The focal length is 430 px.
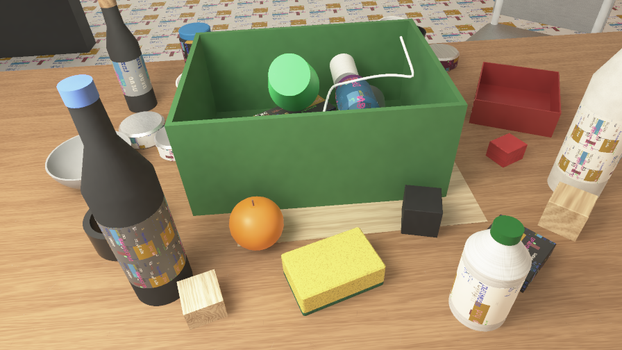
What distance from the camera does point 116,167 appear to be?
421 mm

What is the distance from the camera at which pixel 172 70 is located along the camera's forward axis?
104.2 centimetres

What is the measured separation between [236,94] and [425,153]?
0.420 meters

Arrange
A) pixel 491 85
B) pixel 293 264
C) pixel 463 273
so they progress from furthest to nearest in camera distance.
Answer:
pixel 491 85, pixel 293 264, pixel 463 273

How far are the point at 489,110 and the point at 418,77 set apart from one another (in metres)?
0.159

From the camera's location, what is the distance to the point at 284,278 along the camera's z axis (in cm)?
57.5

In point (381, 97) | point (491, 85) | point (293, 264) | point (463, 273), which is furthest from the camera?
point (491, 85)

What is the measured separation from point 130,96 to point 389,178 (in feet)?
1.856

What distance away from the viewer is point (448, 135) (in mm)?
596

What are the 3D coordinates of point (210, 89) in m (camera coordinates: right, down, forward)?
(-0.197, -0.169, 0.839)

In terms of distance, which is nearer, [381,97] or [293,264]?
[293,264]

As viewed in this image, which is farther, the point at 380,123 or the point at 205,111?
the point at 205,111

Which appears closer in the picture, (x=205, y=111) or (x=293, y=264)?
(x=293, y=264)

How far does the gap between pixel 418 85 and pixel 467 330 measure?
1.392ft

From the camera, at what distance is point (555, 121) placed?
29.93 inches

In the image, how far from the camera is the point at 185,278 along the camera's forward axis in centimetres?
55.4

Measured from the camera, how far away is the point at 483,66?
2.974 feet

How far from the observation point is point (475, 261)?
1.485 feet

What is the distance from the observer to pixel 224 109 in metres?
0.882

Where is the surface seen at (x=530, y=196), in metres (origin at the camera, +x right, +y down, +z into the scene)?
(0.345, 0.034, 0.671)

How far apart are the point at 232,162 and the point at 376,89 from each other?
323 mm

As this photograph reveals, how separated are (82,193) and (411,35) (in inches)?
23.72

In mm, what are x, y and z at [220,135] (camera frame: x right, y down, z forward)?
(-121, -53, 572)
